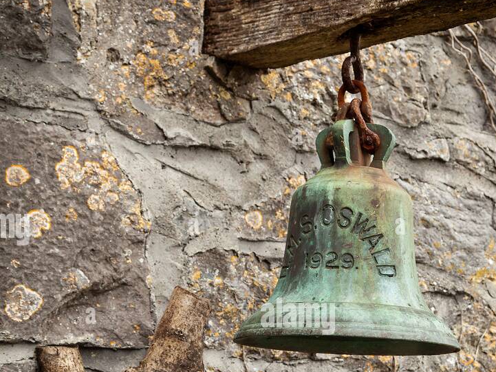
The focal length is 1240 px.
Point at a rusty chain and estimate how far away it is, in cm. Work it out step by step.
Position in the image: (358, 101)
Opposite edges: (352, 33), (365, 152)
Size in the image = √((365 - 352)² + (152 - 33)²) = 120 px
Real size ≈ 15.6 cm
Depth = focal length × real size / size in the image = 1240 × 15.6 / 120 = 161.2 cm
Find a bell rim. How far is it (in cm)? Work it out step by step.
Position in the image: (344, 345)
Opposite edges: (233, 339), (459, 348)
Size in the image = √((459 - 233)² + (348 - 339)²) = 226 px
Real size ≈ 31.7 cm
Depth = focal length × real size / size in the image = 1240 × 31.7 / 226 = 173.9 cm
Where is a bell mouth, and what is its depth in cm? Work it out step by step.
Position in the image: (357, 333)
Opposite edges: (236, 333), (450, 331)
Size in the image = √((450 - 236)² + (333 - 331)²) = 214 px
Real size ≈ 27.4 cm
Depth = focal length × real size / size in the image = 1240 × 27.4 / 214 = 158.8 cm
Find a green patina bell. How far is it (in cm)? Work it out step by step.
Position in the image: (349, 263)
Opposite edges: (347, 353), (351, 119)
Size in the image = √((351 - 347)² + (353 - 119)²) = 234 px
Real size ≈ 30.4 cm
Depth = focal length × real size / size in the image = 1240 × 30.4 / 234 = 161.1 cm
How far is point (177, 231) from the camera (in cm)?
189.6
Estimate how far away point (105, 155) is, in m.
1.83
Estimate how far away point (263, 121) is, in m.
2.01
